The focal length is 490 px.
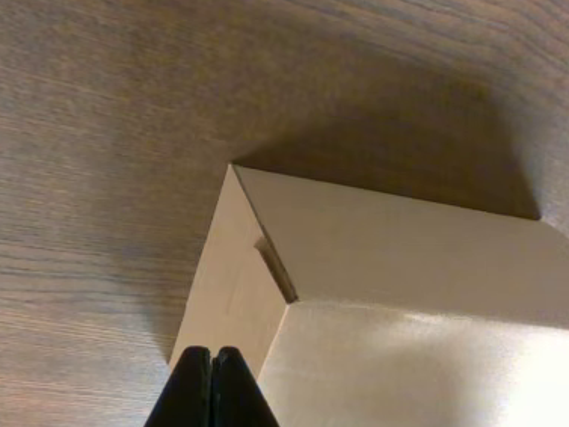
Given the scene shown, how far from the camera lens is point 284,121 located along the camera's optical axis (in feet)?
0.746

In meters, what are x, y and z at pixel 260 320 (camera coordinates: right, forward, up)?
(-0.008, 0.163, -0.035)

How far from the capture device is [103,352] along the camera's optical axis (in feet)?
0.872

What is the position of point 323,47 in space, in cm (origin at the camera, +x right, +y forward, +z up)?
(1.7, 21.5, 7.3)

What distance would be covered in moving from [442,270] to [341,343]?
0.057 m

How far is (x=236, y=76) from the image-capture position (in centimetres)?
21.0

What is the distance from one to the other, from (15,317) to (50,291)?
2.4 centimetres

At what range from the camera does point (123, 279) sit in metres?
0.246

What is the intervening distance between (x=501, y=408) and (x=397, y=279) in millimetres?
66

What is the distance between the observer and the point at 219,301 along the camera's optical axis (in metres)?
0.209

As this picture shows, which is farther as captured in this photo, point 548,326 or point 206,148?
point 206,148

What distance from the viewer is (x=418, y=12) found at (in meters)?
0.220

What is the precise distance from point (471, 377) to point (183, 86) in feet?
0.514

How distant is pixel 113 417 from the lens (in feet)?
0.961

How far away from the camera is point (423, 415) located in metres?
0.183

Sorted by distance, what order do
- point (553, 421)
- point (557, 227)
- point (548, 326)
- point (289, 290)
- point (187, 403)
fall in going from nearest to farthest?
point (187, 403), point (289, 290), point (548, 326), point (553, 421), point (557, 227)

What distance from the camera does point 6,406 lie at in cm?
26.7

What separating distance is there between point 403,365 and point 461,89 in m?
0.141

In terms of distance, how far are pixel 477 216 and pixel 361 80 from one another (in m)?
0.101

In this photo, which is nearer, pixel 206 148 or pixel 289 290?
pixel 289 290

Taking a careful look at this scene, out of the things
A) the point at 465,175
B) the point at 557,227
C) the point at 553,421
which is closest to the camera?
the point at 553,421

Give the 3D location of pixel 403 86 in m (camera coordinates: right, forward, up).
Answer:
(0.055, 0.236, 0.059)

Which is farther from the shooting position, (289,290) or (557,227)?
(557,227)
